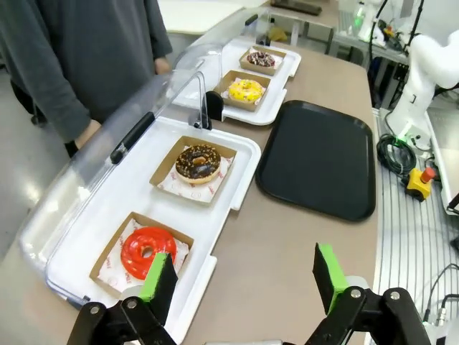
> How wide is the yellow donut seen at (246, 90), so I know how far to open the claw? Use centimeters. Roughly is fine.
9 centimeters
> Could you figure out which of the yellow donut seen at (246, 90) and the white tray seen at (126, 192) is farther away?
the yellow donut
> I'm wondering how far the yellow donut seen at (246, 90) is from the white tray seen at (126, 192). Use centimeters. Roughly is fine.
41 centimeters
